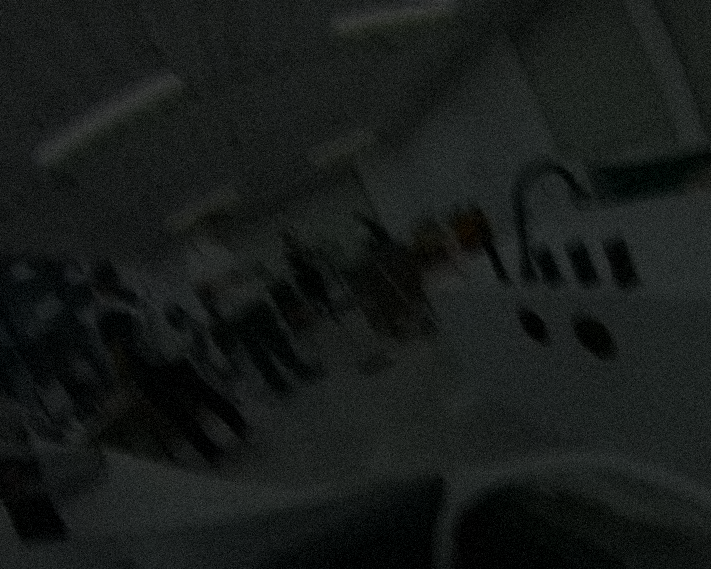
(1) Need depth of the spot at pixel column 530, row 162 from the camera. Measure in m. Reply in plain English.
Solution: Measured from the camera, the spot at pixel column 530, row 162 is 3.92m away.
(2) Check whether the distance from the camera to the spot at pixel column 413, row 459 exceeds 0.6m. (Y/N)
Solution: Y
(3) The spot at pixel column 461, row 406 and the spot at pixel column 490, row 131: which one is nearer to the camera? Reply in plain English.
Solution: Between the spot at pixel column 461, row 406 and the spot at pixel column 490, row 131, the one that comes first in depth is the spot at pixel column 461, row 406.
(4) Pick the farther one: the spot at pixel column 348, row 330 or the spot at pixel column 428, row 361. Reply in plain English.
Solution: In terms of distance to the camera, between the spot at pixel column 348, row 330 and the spot at pixel column 428, row 361 the larger belongs to the spot at pixel column 348, row 330.
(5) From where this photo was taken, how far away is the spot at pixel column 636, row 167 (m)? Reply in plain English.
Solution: The camera's distance to the spot at pixel column 636, row 167 comes out to 2.02m.
